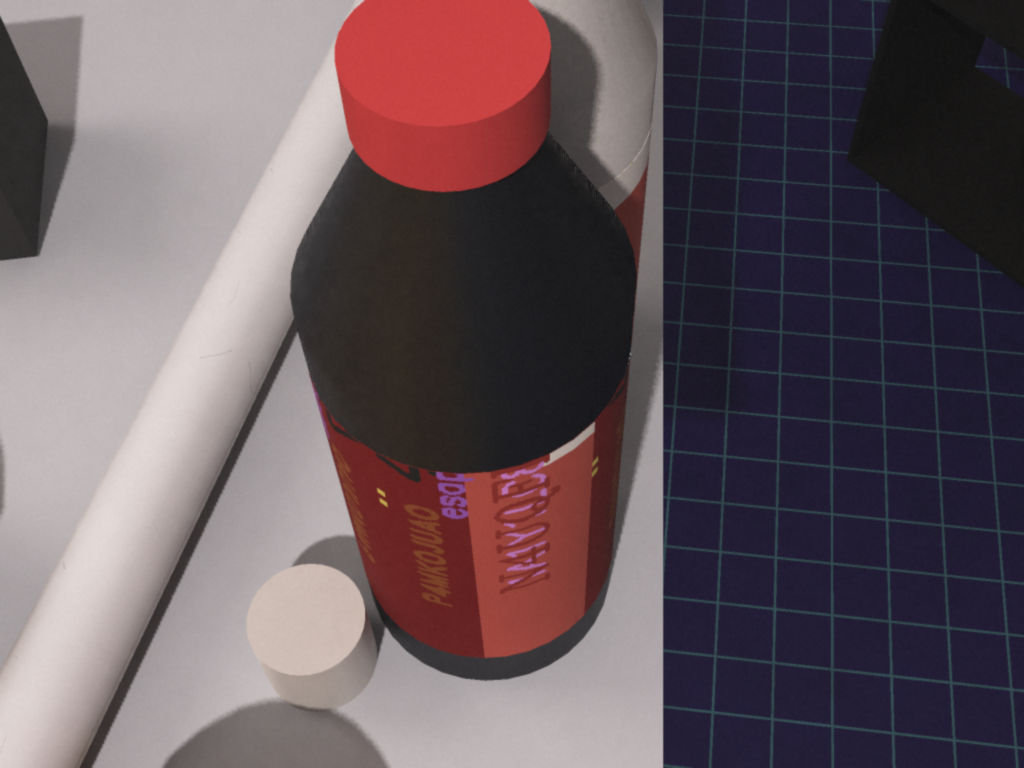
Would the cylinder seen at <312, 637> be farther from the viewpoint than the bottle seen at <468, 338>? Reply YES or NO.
YES
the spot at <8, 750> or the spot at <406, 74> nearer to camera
Going with the spot at <406, 74>.
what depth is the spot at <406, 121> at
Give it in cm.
It's roughly 17.3 cm from the lens.
